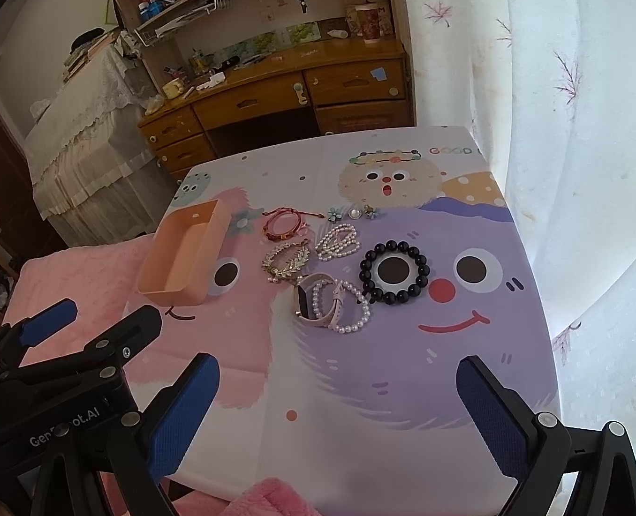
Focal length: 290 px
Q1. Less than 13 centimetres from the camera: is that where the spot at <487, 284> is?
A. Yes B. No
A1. B. No

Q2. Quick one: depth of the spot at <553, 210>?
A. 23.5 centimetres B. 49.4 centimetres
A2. A. 23.5 centimetres

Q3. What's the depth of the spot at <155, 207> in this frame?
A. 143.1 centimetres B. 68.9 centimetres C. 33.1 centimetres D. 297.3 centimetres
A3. A. 143.1 centimetres

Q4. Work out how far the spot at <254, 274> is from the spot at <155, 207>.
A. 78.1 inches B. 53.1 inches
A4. B. 53.1 inches

